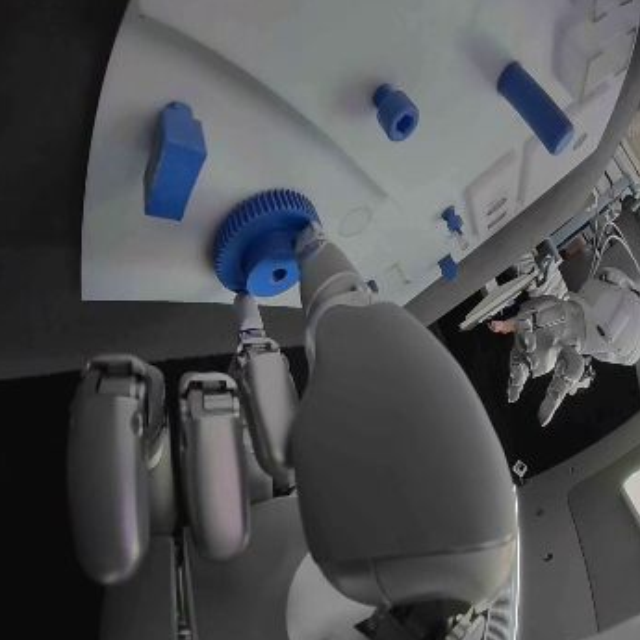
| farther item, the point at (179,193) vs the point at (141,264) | point at (141,264) |
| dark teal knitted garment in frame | No |
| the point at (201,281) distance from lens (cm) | 14 |
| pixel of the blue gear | (260,243) |
